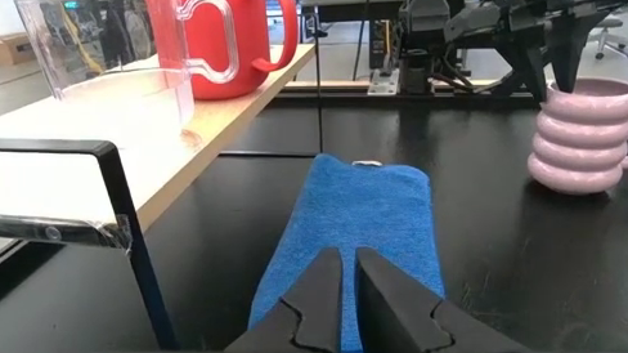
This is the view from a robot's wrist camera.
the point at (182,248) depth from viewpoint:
0.405m
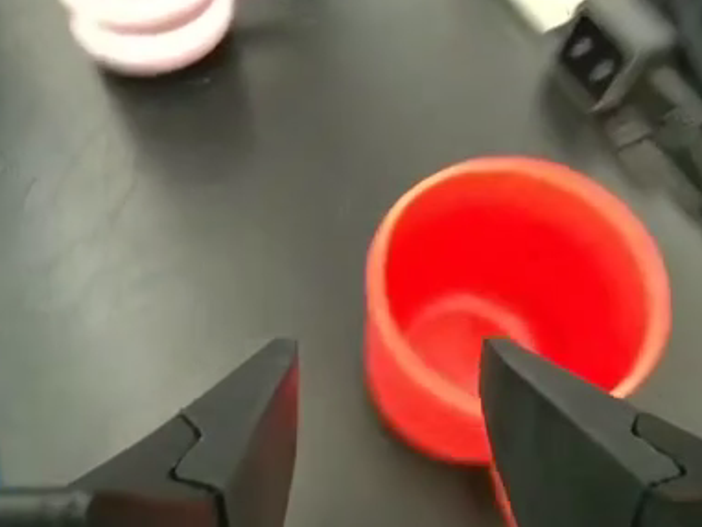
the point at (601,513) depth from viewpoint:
0.067m
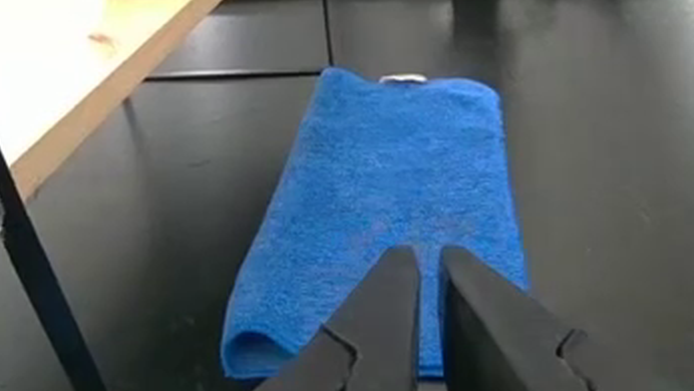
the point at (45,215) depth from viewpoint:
0.426m
